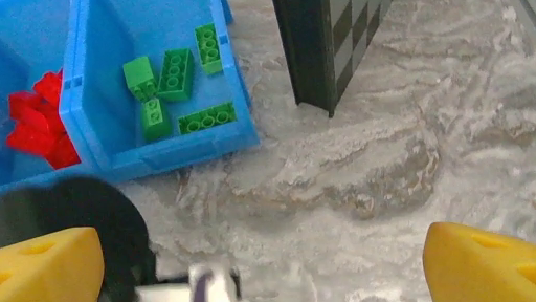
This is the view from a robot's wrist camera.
State whether the green lego at (205, 33) appears left or right of the gripper.
Left
How far should I advance the hand so its fingertips are level with the green lego at (205, 33) in mm?
Around 416 millimetres
